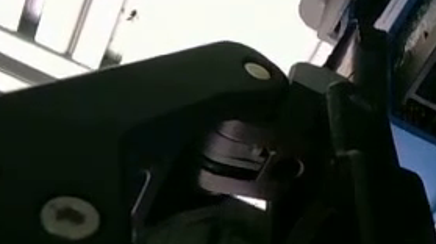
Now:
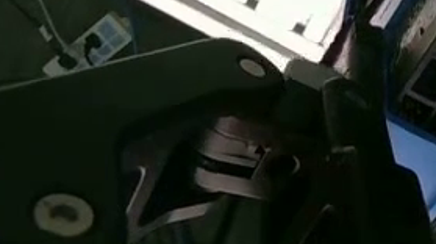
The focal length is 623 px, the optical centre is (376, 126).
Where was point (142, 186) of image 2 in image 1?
on the gripper
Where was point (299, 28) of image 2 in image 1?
hidden
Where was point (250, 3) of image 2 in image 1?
hidden
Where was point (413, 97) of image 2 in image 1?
moved
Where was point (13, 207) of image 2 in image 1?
on the gripper
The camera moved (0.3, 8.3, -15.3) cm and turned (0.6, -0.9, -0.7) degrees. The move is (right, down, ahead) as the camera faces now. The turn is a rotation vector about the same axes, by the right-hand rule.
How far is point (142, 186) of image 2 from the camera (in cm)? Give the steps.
In image 1: it moves with the camera, so can't triangulate
Depth: about 9.4 cm
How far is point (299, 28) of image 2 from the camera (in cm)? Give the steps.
In image 1: hidden, so can't triangulate
Depth: about 47.9 cm
